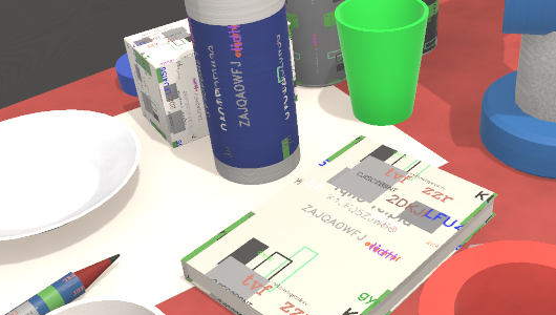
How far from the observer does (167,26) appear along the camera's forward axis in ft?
1.992

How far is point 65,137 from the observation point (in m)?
0.600

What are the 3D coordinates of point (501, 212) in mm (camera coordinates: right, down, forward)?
(154, 38, 488)

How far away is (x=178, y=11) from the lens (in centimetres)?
112.4

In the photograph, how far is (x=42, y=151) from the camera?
59.6cm

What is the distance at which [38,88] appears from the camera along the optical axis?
1.044 m

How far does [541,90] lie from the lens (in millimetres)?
502

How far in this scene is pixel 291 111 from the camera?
52.7 cm

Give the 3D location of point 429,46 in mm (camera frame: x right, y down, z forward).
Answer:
(143, -104, 677)

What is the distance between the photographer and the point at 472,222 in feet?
1.526

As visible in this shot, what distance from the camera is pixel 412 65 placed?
0.561 m

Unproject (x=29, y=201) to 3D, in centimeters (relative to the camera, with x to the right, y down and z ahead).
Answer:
(-18.2, 3.2, 54.6)
